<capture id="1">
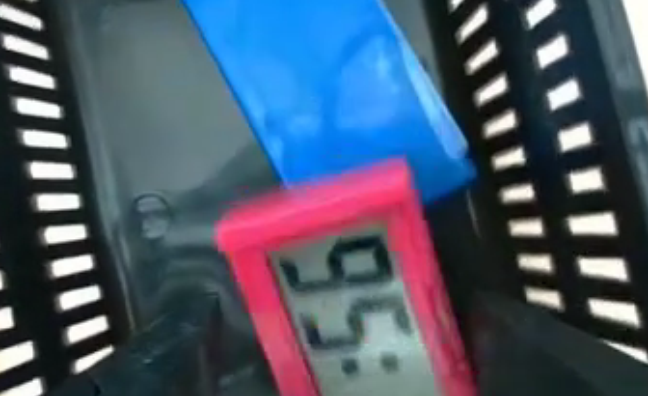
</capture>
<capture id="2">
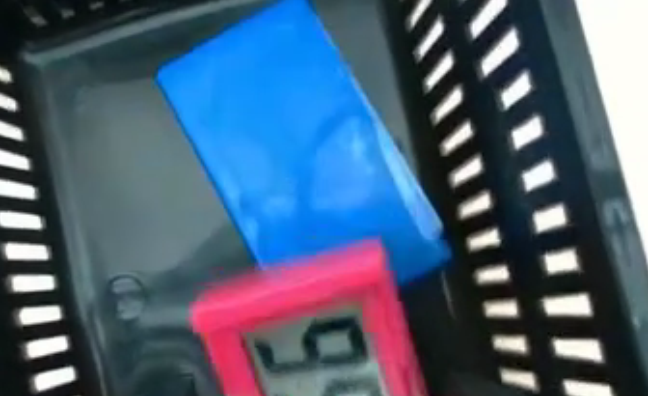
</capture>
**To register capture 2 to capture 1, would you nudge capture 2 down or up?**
up

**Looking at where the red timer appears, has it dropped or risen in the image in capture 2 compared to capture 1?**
dropped

